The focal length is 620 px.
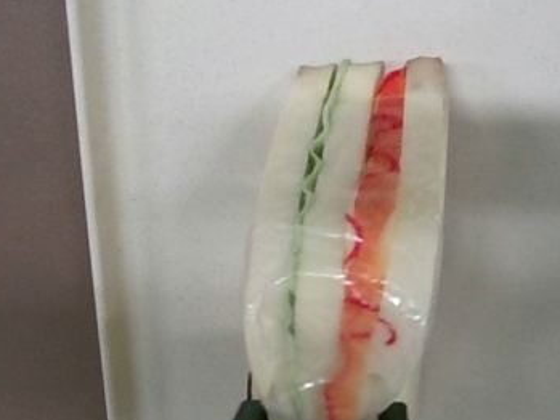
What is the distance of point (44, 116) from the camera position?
0.742 feet

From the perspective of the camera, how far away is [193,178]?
0.719ft

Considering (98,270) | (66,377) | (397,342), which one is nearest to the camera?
(397,342)

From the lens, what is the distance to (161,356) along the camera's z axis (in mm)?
242

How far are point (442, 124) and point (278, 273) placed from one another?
0.209 ft

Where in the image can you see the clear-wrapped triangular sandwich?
(344, 306)

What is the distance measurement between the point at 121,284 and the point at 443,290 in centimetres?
11.6

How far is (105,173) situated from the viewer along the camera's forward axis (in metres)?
0.22

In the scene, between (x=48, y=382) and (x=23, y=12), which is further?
(x=48, y=382)

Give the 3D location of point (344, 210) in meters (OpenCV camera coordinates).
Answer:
(0.016, 0.000, 0.156)

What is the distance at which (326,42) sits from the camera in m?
0.20

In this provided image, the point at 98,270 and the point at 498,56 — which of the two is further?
the point at 98,270

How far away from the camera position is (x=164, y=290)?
0.767 feet

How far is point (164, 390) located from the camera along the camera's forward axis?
24.6 cm

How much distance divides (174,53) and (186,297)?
8.5 cm

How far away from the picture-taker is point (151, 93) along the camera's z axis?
21.4cm

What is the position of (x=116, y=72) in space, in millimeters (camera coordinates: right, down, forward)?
(-52, -44, 213)

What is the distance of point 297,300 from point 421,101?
0.07 meters
